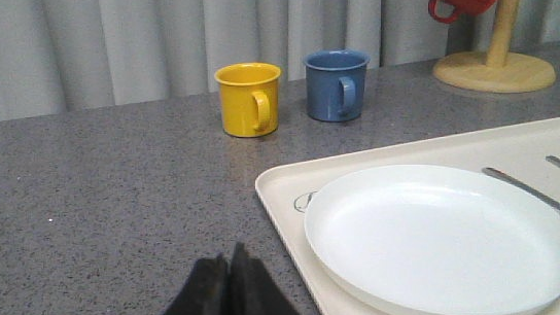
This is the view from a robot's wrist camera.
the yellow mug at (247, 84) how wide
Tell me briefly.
roughly 0.067m
